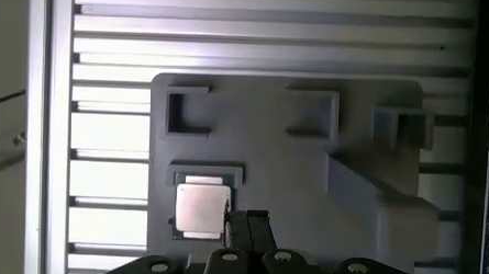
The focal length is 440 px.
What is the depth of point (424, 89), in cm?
35.1
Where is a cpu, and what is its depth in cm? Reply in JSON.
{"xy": [200, 209], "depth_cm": 33.6}
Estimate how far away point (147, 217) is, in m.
0.35
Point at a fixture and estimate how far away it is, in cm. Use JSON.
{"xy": [299, 178], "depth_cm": 34.8}
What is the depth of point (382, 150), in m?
0.35
